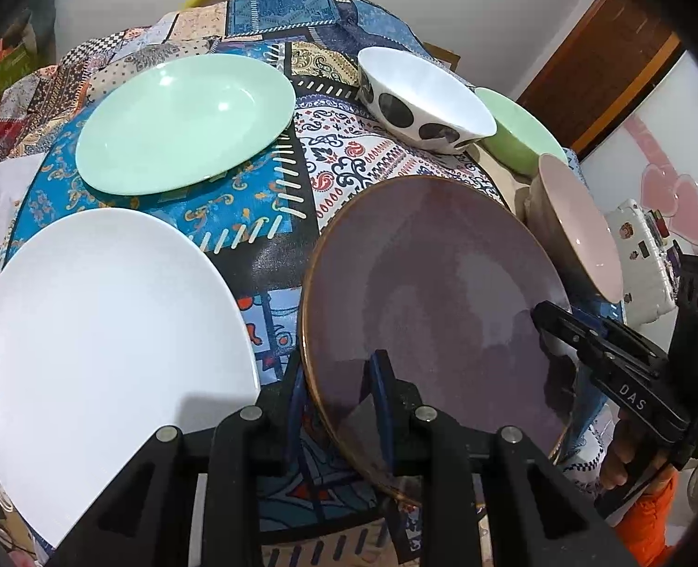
Q1. Identify whichever of the white plate at (100, 322) and the mint green plate at (184, 123) lies farther from the camera. Reply in plain English.
A1. I'd go with the mint green plate.

Q2. At what distance from the camera does the dark purple plate at (434, 290) appear? Reply in plain English.
A2. 152 millimeters.

Q3. Which object lies further away from the lens, the patchwork tablecloth at (258, 211) or pixel (433, 81)? Reply in plain English.
A3. That's pixel (433, 81).

